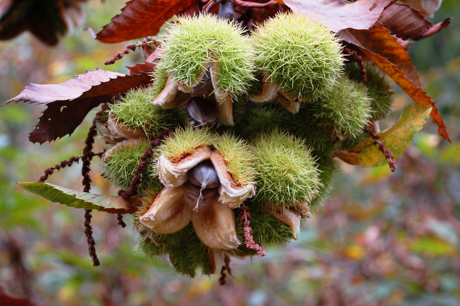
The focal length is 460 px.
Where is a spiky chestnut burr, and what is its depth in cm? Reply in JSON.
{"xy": [204, 65], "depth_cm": 24.2}
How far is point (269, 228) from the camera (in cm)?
26.5
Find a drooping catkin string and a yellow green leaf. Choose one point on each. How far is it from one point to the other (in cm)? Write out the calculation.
Drooping catkin string: pixel (88, 183), depth ≈ 27.8 cm
Yellow green leaf: pixel (82, 198), depth ≈ 25.0 cm
Gap in the image plane ≈ 0.8 cm
Depth gap = 27.8 − 25.0 = 2.8 cm
Total distance = √(gap in the image plane² + depth gap²) = √(0.8² + 2.8²) = 2.9 cm
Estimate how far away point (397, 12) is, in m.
0.314
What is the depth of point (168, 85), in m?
0.246
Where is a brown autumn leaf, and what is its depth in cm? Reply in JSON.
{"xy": [75, 100], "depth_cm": 27.0}
